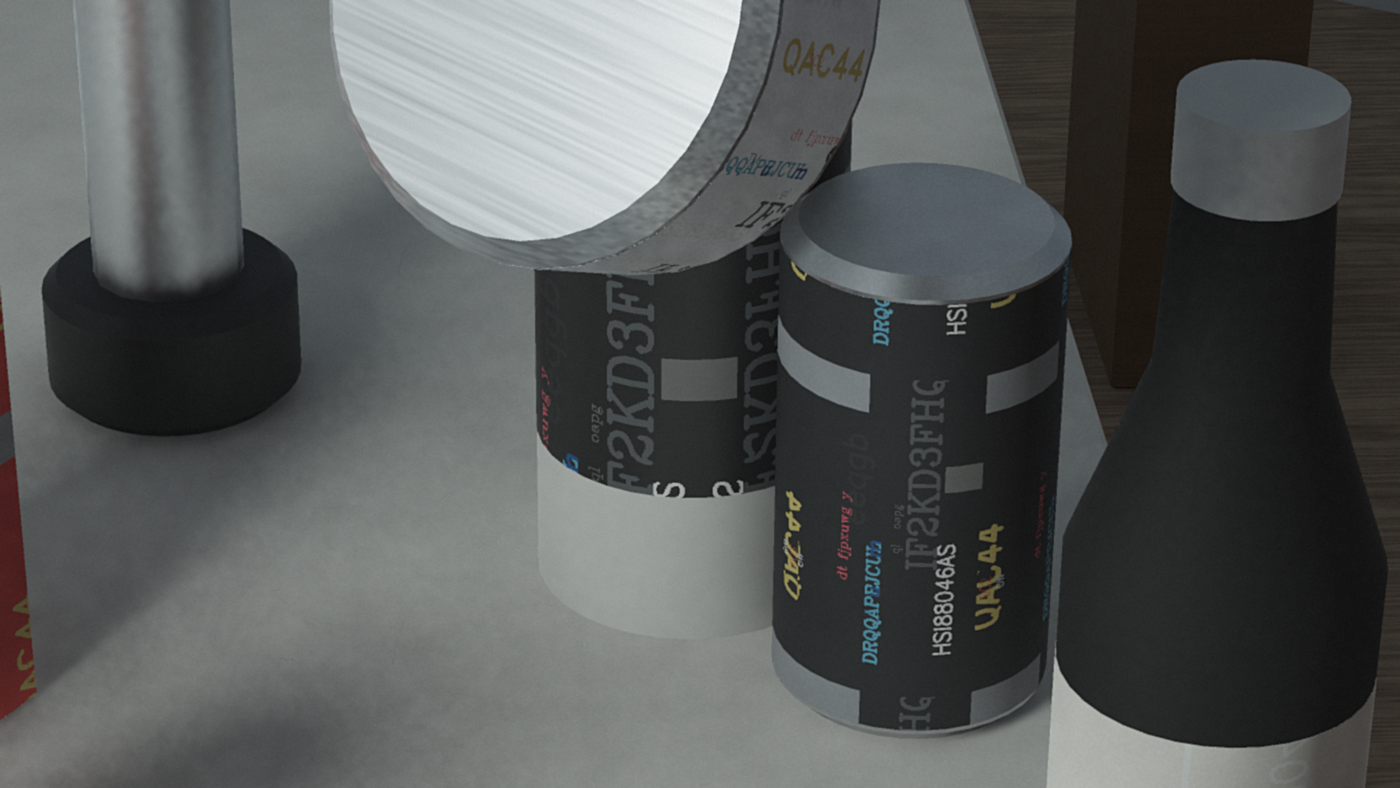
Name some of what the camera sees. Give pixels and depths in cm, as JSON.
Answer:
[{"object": "can", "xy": [917, 446], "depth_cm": 86.3}]

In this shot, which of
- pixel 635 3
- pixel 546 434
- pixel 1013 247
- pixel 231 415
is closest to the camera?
pixel 635 3

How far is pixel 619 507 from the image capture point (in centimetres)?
93.0

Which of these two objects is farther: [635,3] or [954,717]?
[954,717]

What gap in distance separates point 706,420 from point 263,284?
0.170m

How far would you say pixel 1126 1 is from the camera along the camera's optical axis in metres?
2.728

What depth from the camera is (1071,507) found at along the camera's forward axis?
1.000m

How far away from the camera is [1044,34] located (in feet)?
11.180

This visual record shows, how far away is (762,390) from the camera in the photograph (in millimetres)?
914

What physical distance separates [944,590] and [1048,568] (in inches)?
1.36

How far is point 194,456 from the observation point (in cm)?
102.0

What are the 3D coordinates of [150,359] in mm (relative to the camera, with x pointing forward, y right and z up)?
(1013, -144, 9)

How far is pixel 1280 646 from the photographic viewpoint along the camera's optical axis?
0.690 meters

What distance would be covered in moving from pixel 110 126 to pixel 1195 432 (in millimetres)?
403

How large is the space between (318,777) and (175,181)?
190 mm

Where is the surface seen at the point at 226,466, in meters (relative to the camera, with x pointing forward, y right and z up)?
(1.015, -0.125, -0.019)

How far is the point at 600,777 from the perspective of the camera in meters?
0.891
